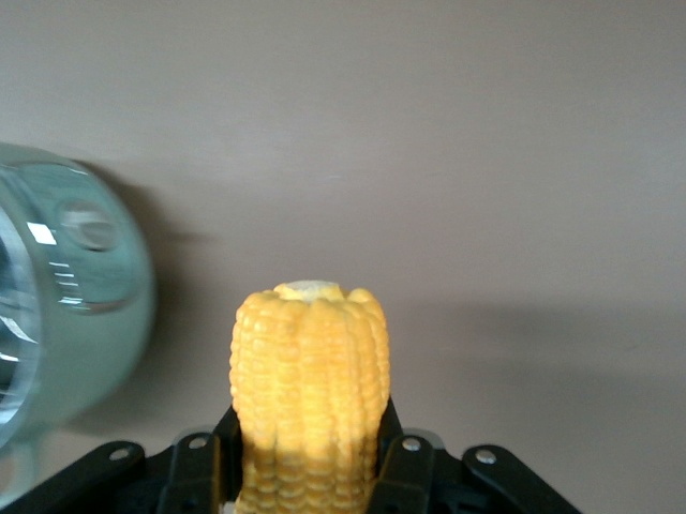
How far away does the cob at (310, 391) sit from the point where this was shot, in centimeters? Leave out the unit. 11.5
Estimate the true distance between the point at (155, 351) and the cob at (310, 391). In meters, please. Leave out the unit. 0.336
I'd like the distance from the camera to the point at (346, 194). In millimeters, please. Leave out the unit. 355
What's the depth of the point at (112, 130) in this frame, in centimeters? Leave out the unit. 38.3
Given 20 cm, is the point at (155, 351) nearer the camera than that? no
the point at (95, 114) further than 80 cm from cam no
